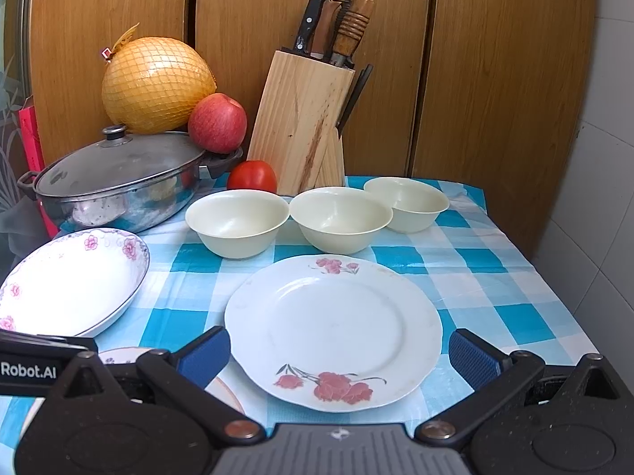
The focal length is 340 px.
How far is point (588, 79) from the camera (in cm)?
47.7
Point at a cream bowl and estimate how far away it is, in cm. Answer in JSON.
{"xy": [238, 224], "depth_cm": 38.4}
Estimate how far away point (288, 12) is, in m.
0.403
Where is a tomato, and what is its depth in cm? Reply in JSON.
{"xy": [250, 173], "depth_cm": 41.8}
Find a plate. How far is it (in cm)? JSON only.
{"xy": [330, 333], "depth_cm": 26.3}
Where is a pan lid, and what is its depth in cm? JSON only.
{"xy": [123, 159], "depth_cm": 33.1}
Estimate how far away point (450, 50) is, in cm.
45.2
